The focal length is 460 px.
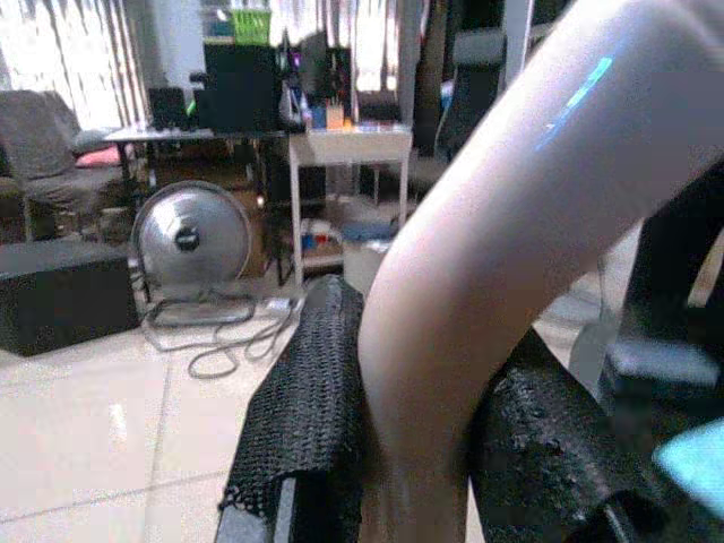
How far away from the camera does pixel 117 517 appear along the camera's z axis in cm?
92.2

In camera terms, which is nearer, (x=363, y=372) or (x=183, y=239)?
(x=363, y=372)

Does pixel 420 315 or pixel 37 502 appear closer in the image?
pixel 420 315

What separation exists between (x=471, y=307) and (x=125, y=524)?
1.10m

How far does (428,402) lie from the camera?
2.55 inches

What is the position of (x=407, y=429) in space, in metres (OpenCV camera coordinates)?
(0.007, 0.024, 0.067)

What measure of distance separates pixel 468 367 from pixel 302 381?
2.3cm

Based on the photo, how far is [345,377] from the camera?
64 millimetres

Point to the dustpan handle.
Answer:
(498, 225)

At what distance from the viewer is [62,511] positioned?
3.063 ft

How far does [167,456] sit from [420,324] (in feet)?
3.89

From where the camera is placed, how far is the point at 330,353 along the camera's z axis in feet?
0.22

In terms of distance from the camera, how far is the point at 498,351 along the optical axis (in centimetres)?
6.2

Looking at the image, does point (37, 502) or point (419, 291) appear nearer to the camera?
point (419, 291)

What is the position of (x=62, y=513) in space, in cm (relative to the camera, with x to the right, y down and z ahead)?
(-60.9, 49.9, 93.1)

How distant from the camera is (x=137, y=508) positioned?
942mm

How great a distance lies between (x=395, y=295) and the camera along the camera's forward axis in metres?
0.07
